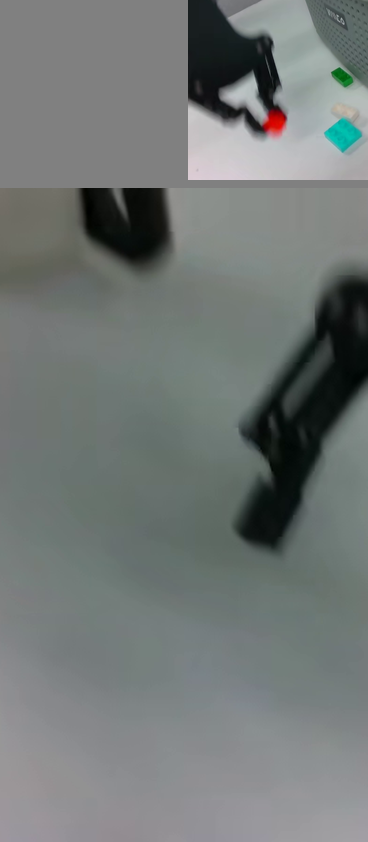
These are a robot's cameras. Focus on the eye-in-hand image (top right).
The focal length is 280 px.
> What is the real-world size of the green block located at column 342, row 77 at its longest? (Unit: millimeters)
33 mm
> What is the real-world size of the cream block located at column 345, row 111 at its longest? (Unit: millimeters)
36 mm
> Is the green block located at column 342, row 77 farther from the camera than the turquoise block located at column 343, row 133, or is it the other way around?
The green block
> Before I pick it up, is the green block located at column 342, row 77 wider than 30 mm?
No
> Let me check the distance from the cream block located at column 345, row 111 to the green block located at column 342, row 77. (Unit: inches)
2.3 in
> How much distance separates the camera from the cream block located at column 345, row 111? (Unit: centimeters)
34.9 cm
